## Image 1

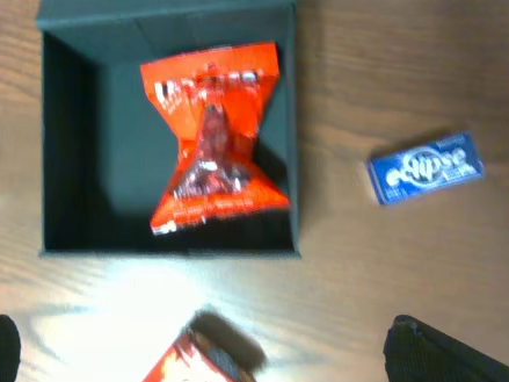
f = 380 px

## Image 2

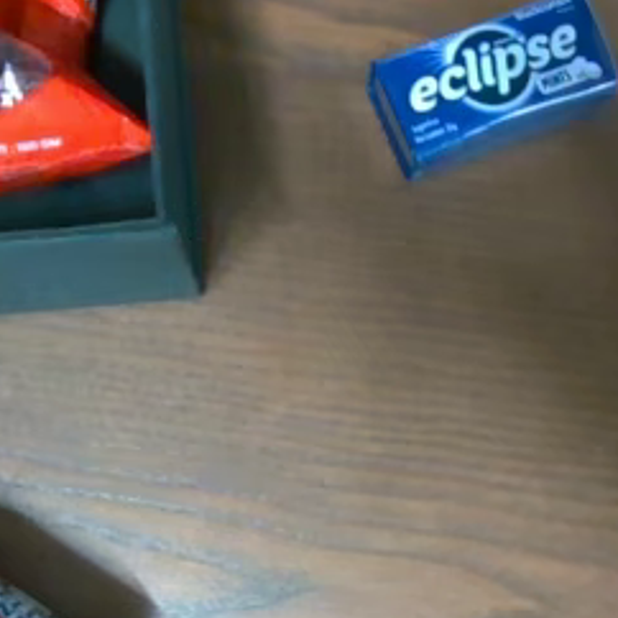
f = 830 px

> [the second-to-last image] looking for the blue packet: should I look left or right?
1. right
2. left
1. right
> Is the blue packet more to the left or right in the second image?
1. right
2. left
1. right
